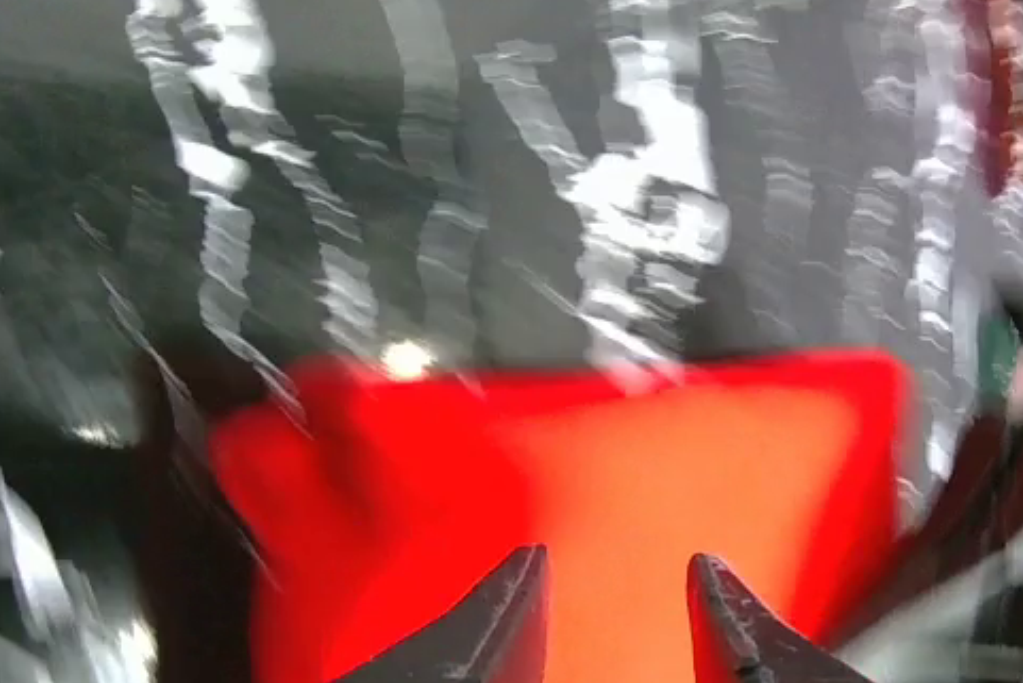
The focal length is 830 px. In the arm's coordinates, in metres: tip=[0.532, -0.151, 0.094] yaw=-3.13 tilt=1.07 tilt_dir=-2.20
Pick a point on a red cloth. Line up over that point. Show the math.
Red cloth: at (405, 488)
Going straight down, the gripper lands at: (422, 532)
Gap right in the image ≈ -0.004 m
Gap up in the image ≈ 0.010 m
Image right, in the arm's axes = (cos(yaw), sin(yaw)) = (cos(-3.13), sin(-3.13)) = (-1.000, -0.012)
Image up, in the arm's axes = (-sin(yaw), cos(yaw)) = (0.012, -1.000)
Move = gap right × image right + gap up × image up = -0.004 × (-1.000, -0.012) + 0.010 × (0.012, -1.000) = (0.004, -0.010) m
New position = tip + move = (0.532, -0.151) + (0.004, -0.010) = (0.536, -0.161) m
Distance to move = √(0.004² + (-0.010)²) = 0.011 m
Lined up before moving (within 0.02 m)? 0.011 < 0.02, so yes
